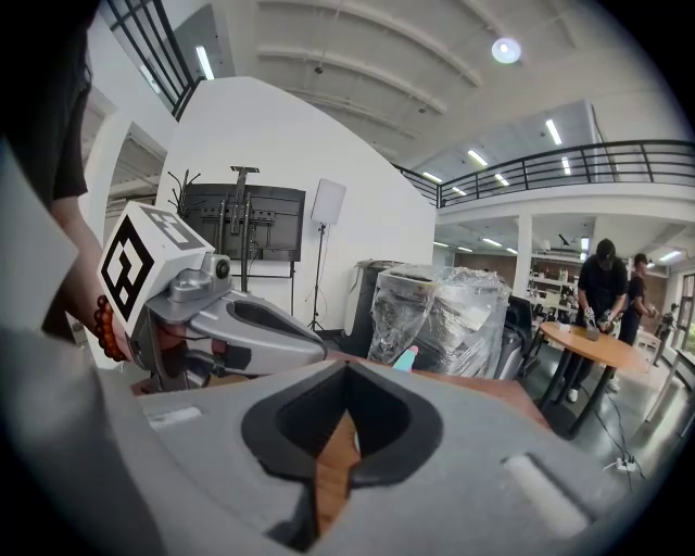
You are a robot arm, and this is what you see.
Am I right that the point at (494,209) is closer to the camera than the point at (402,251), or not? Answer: No
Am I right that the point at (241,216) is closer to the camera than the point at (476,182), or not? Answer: Yes
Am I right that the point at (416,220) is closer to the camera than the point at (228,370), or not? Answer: No
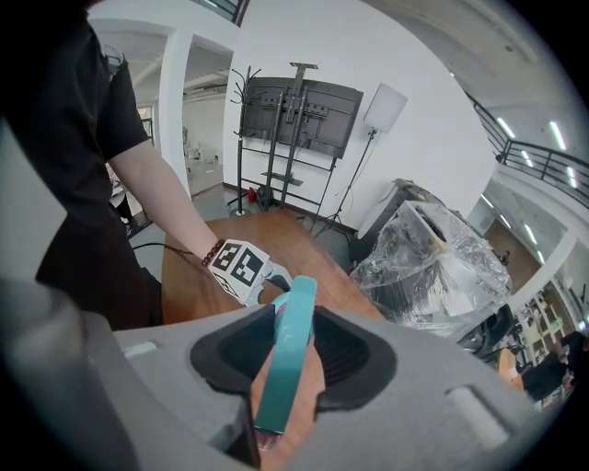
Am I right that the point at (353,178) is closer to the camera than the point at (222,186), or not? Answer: Yes
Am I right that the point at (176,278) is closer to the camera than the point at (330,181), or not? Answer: Yes
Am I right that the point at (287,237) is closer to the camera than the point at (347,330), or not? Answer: No
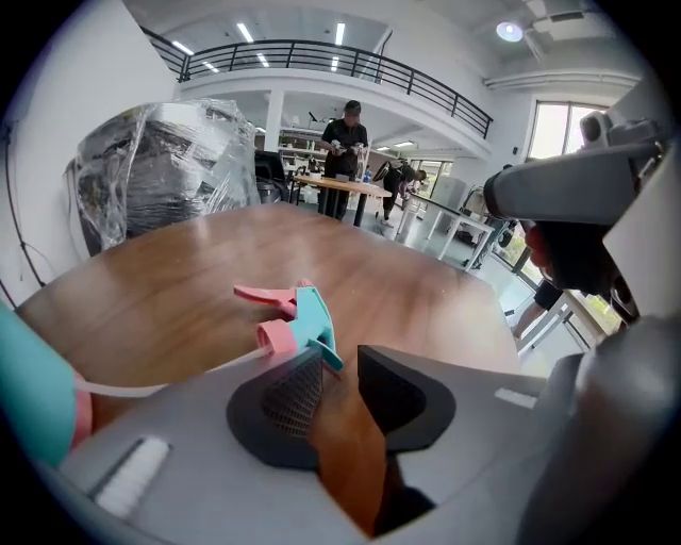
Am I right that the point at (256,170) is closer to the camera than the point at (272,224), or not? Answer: No
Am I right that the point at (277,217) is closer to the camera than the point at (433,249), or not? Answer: Yes
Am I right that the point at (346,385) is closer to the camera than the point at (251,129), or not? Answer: Yes
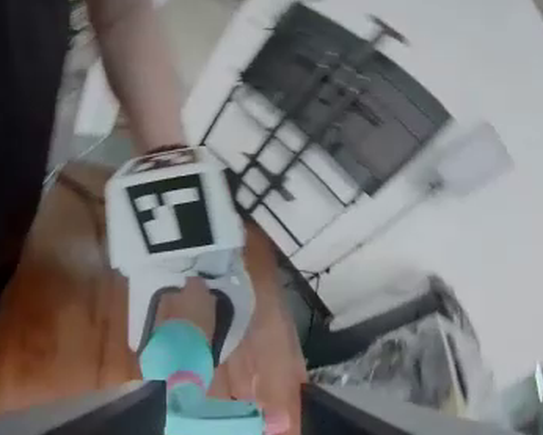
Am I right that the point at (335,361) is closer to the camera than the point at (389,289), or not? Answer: Yes
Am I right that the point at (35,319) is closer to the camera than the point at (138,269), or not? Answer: No
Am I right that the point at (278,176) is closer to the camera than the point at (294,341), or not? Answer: No
